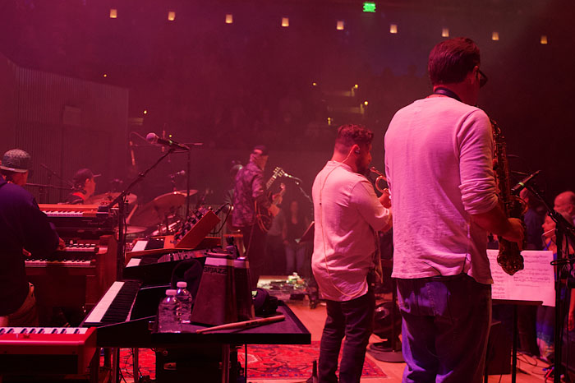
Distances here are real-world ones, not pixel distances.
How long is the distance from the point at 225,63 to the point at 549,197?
7309 millimetres

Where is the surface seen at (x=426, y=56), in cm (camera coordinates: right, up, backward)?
(289, 281, -1128)

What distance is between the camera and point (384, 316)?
5655 mm

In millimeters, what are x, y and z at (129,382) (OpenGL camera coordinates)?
(-1291, -1559, -4410)

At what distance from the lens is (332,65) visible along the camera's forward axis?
39.1 ft

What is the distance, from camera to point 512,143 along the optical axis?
1107 centimetres

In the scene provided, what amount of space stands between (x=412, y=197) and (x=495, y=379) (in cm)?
326

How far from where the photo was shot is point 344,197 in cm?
354

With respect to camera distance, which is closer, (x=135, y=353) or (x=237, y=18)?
(x=135, y=353)

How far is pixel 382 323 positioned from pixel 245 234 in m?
3.15

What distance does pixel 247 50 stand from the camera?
11697 mm

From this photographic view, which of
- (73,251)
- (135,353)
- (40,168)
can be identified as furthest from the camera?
(40,168)

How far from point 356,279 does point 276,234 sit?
21.9ft

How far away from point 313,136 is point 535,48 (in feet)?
15.6

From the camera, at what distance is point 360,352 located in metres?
3.53

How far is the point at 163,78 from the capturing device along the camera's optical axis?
38.2 feet

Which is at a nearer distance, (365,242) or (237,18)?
(365,242)

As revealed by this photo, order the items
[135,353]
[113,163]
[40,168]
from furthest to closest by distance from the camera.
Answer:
1. [113,163]
2. [40,168]
3. [135,353]

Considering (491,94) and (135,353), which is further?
(491,94)

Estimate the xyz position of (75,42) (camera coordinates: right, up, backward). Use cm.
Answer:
(-416, 292, -1052)

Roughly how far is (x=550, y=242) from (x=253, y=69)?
297 inches

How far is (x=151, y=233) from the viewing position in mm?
6925

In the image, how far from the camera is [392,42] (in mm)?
11489
